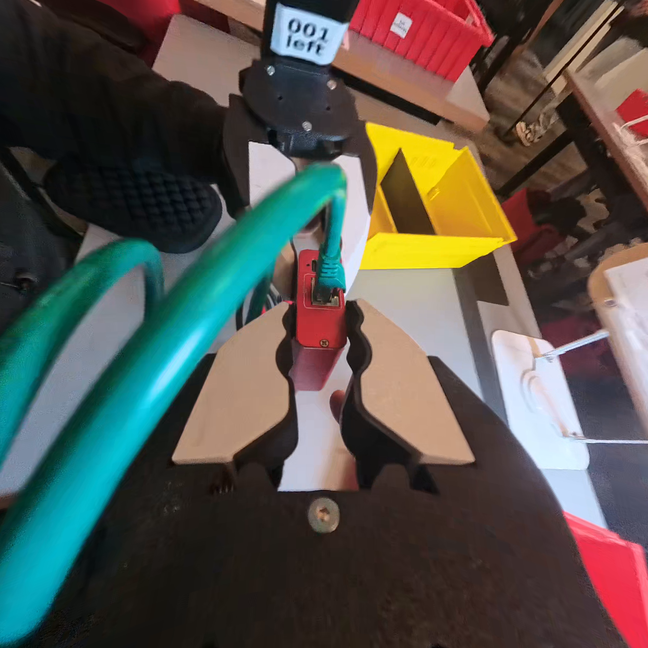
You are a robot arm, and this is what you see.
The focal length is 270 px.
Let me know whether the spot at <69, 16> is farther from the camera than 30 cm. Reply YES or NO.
YES
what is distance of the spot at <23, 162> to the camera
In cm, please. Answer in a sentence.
The camera is separated from the spot at <23, 162> by 33.3 cm.
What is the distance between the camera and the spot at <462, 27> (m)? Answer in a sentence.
The camera sees the spot at <462, 27> at a depth of 0.622 m.
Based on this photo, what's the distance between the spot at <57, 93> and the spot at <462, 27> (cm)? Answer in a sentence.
The Euclidean distance from the spot at <57, 93> to the spot at <462, 27> measures 81.8 cm.
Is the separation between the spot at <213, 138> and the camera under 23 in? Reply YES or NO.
YES
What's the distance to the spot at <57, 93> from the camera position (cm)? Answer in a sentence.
In this image, the depth of the spot at <57, 93> is roughly 25.6 cm.
